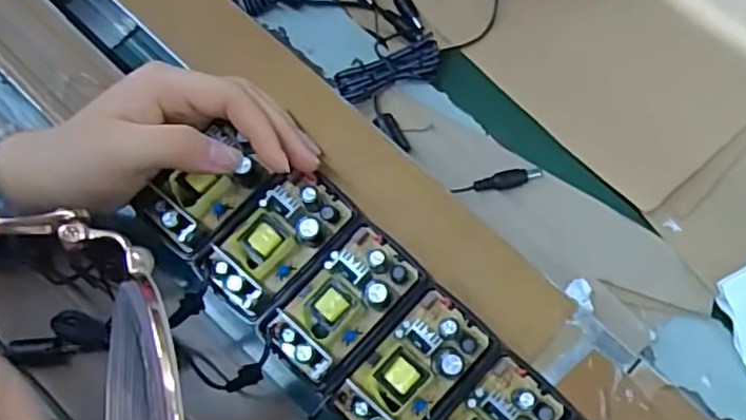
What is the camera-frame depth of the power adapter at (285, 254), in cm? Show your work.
Edge pixels: (330, 184), (222, 296)
Actual size across the view ≈ 8.0 cm
Size in pixels = sqrt((330 - 222)^2 + (296 - 184)^2) = 156 px
Focal length ≈ 660 px
Distance from the camera = focal length * actual size / size in pixels = 660 * 8.0 / 156 = 33.8 cm
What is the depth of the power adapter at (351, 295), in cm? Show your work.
Edge pixels: (395, 245), (285, 361)
Actual size across the view ≈ 8.0 cm
Size in pixels = sqrt((395 - 285)^2 + (361 - 245)^2) = 160 px
Distance from the camera = focal length * actual size / size in pixels = 660 * 8.0 / 160 = 33.0 cm
